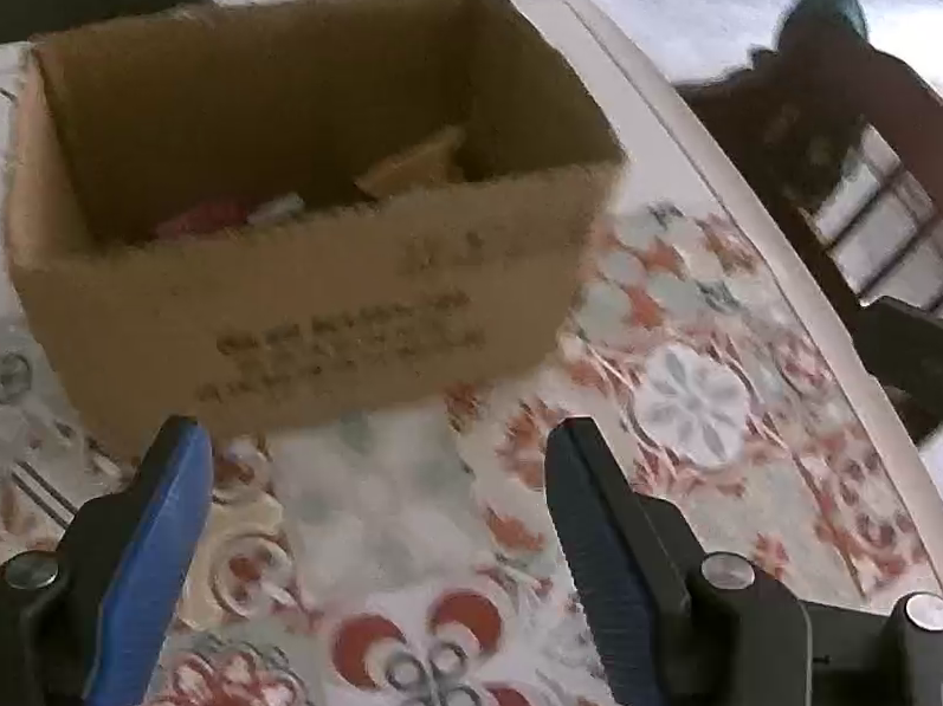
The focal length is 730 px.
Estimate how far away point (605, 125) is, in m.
0.275
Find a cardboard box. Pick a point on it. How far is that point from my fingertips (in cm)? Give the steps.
Where the fingertips would meet: pixel (376, 437), depth ≈ 13.1 cm
Cardboard box: pixel (357, 305), depth ≈ 27.8 cm
Forward = object depth − fingertip depth = 27.8 − 13.1 = 14.7 cm
Right of the fingertips ≈ -0.7 cm
Down from the fingertips ≈ -1.3 cm
Distance = √(forward² + right² + down²) = √(14.7² + (-0.7)² + (-1.3)²) = 14.8 cm
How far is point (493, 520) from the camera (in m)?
0.324
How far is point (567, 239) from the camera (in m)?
0.285
